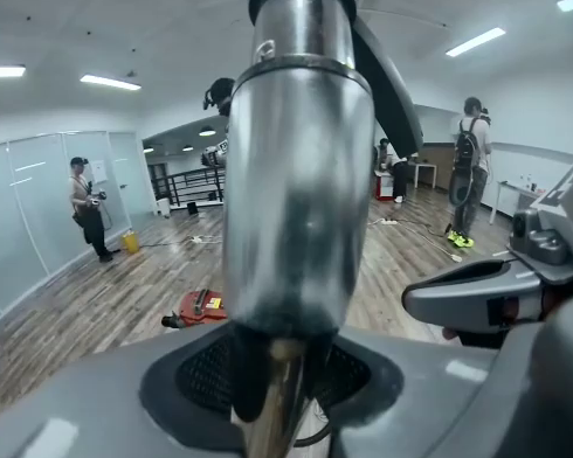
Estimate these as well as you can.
Measure the point at (x=375, y=295) to the point at (x=154, y=331), straight line.
A. 2.9 feet
B. 10.8 feet
C. 5.6 feet
D. 1.5 feet
-> C
Compute the depth of the point at (x=154, y=331) in camera coordinates.
A. 3.2 feet
B. 1.5 feet
-> A
how far away is the point at (x=354, y=305) from the camera in this shot
A. 1.8 feet
B. 3.9 feet
-> B
How much distance separates the camera from the point at (x=117, y=219)?
A. 20.2 feet
B. 40.6 feet
C. 10.0 feet
D. 5.0 feet
-> C
What's the camera depth reading for the point at (x=178, y=208)?
A. 15.1 feet
B. 3.7 feet
C. 7.5 feet
D. 30.2 feet
-> A
Okay, the point at (x=130, y=259) versus the point at (x=415, y=202): which one's closer to the camera?
A. the point at (x=130, y=259)
B. the point at (x=415, y=202)
-> A
distance camera the point at (x=375, y=295)
A. 2.2 feet
B. 4.2 feet
C. 7.7 feet
D. 14.4 feet
-> B
